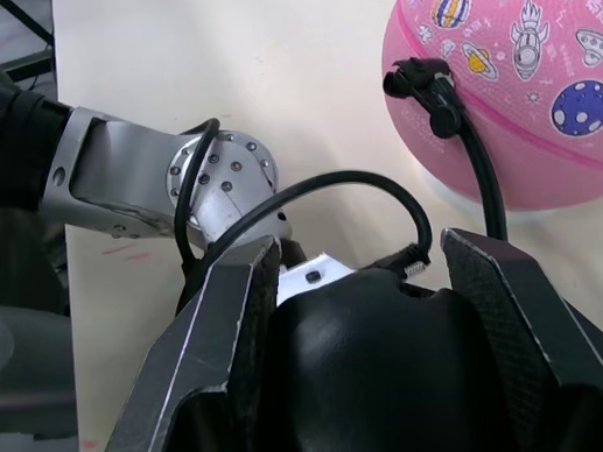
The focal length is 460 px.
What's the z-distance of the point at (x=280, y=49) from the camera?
0.431 m
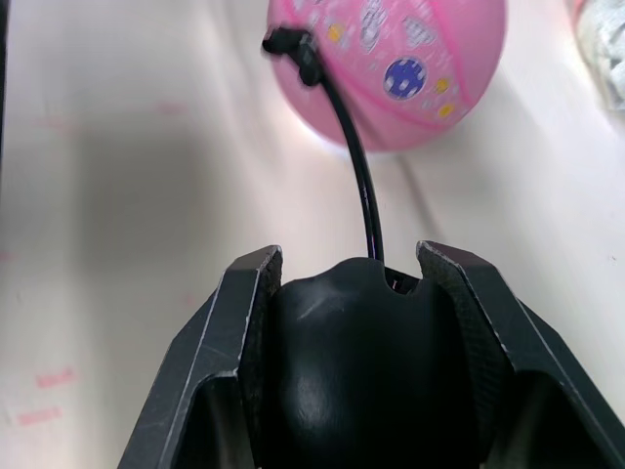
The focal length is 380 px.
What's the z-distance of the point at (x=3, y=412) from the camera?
0.246 m
